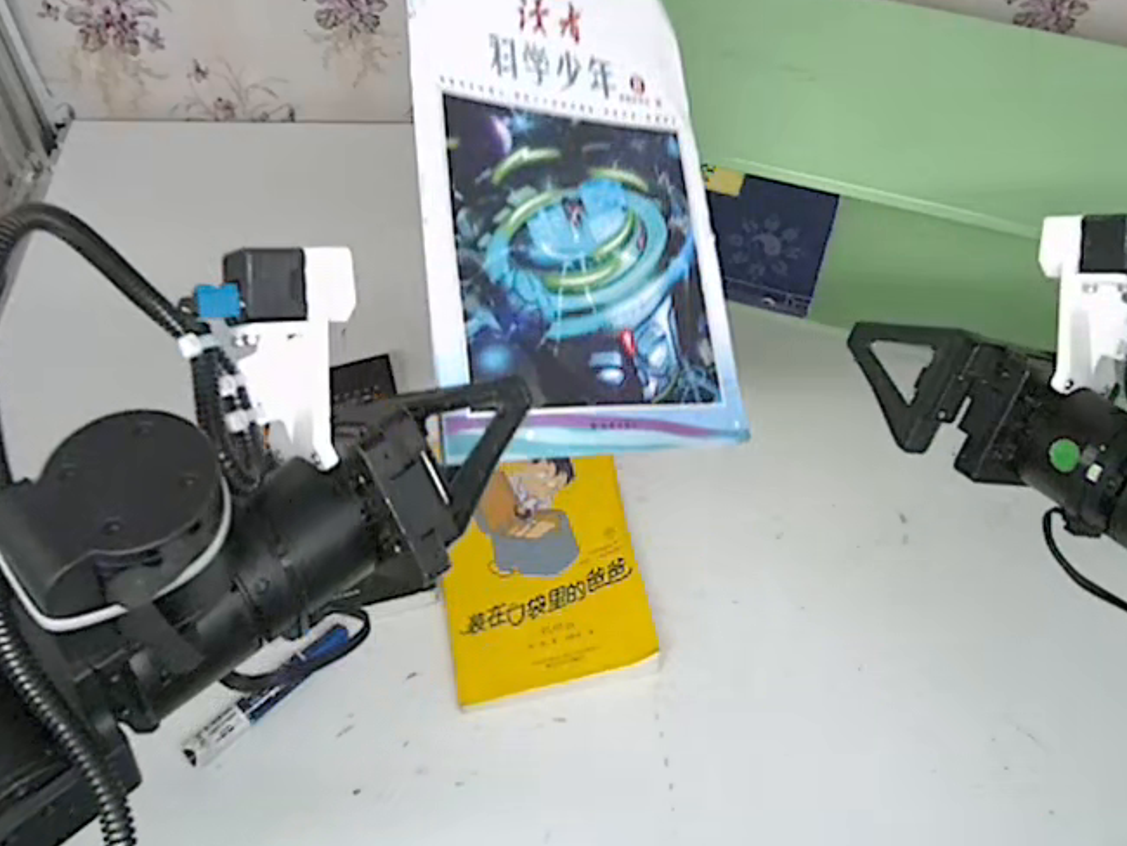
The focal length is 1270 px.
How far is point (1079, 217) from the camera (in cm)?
63.7
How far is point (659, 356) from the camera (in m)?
0.65
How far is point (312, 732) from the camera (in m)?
0.86
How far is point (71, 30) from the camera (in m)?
1.20
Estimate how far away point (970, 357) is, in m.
0.60
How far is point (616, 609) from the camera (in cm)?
92.1
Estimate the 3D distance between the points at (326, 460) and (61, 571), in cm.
12.6
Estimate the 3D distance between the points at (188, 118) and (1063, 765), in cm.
96.0
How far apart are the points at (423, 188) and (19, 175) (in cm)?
83.3
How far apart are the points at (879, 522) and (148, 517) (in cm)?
67.4
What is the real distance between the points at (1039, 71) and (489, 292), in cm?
51.3
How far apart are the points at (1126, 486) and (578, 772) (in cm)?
44.0
